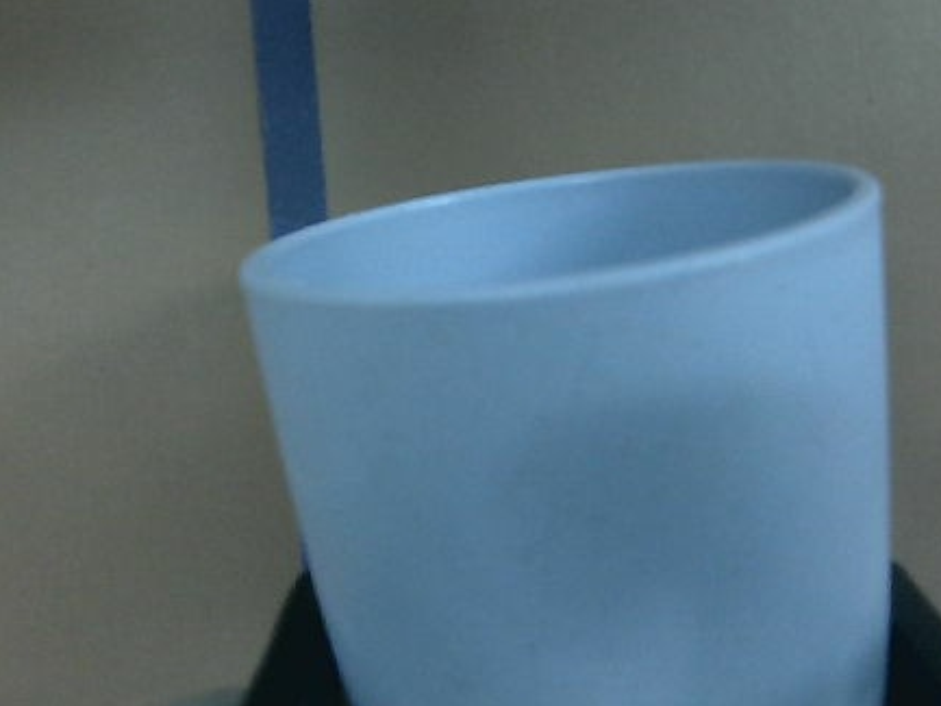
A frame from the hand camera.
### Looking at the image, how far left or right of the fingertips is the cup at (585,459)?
Left: 0.004 meters

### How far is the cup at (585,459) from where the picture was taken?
Approx. 0.115 meters

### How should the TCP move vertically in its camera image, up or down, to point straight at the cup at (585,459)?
Up

